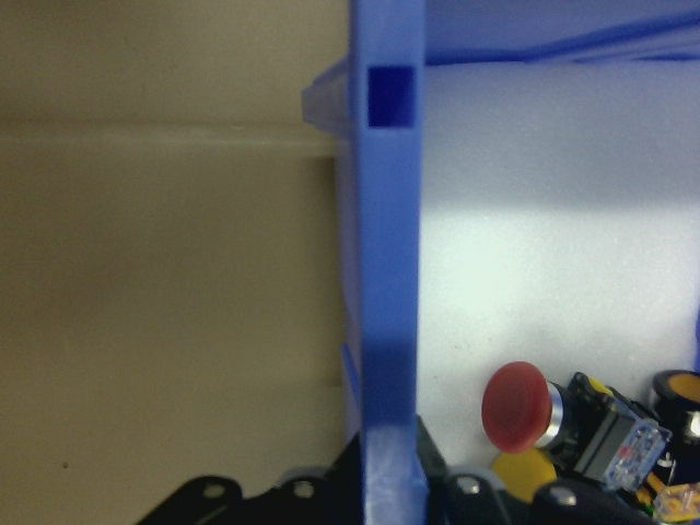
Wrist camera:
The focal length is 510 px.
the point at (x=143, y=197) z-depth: 26.7 centimeters
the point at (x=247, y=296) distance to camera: 28.5 centimeters
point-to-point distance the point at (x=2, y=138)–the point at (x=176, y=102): 8.9 centimeters
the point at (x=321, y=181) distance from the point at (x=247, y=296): 7.7 centimeters
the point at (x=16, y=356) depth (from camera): 27.5 centimeters
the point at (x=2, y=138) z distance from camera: 25.5 centimeters
